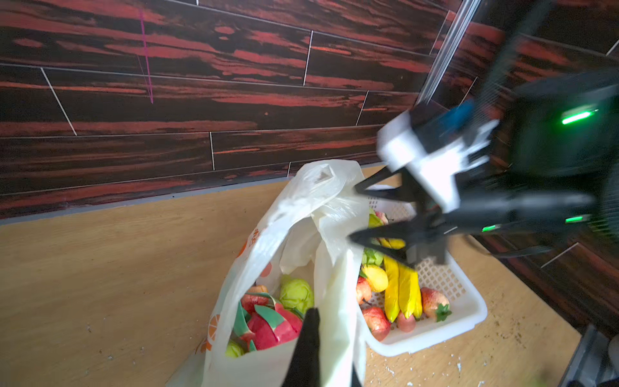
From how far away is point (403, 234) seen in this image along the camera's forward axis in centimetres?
20.6

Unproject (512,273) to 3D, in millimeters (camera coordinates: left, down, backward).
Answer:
(-558, 208, -628)

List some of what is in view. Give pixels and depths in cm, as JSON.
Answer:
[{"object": "white basket", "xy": [435, 338], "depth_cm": 33.9}, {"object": "pink-red dragon fruit", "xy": [271, 327], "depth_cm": 30.7}]

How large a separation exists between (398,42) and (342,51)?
192mm

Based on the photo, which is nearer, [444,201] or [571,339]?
[444,201]

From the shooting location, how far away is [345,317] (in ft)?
0.263

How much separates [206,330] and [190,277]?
103mm

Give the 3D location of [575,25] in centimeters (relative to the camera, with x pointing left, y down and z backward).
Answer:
(-58.8, -36.9, -49.7)

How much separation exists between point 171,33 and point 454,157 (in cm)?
48.5

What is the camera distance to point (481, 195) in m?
0.203

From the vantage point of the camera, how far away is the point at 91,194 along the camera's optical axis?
0.485 metres

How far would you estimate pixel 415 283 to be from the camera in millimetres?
442

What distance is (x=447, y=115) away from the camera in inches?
6.69

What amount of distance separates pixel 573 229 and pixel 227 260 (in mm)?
508

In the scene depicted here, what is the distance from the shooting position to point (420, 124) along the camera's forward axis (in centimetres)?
16.2

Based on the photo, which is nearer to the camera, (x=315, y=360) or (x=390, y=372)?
(x=315, y=360)

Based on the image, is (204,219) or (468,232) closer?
(468,232)

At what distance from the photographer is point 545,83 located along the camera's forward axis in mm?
178
